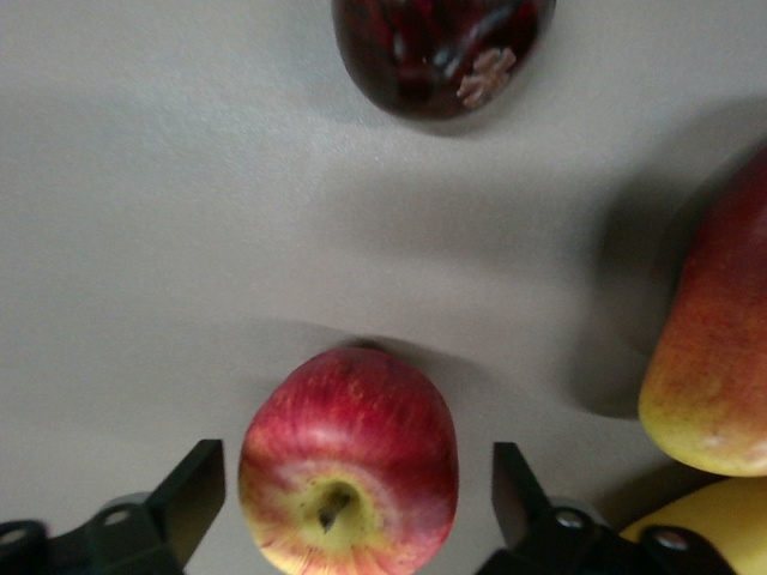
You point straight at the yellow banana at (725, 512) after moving 5.2 inches to the right and 0.6 inches down.
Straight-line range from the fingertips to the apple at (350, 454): 1.6 inches.
